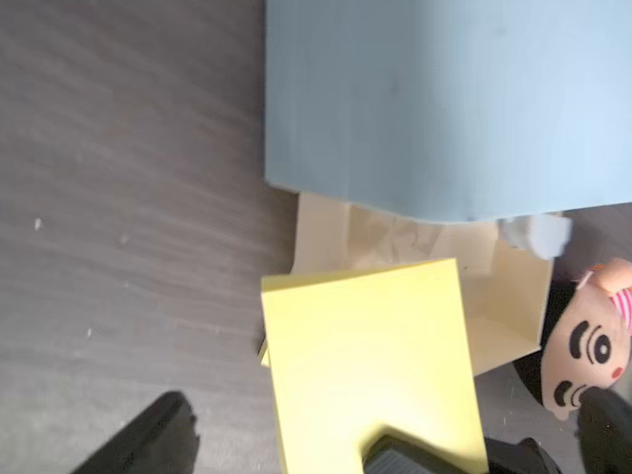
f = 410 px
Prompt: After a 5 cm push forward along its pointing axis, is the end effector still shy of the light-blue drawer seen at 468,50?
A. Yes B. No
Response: A

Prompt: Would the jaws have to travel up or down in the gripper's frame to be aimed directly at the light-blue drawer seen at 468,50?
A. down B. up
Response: B

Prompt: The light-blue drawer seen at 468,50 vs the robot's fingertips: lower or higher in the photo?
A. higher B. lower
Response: A

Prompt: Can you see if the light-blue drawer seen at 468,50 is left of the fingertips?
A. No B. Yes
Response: A

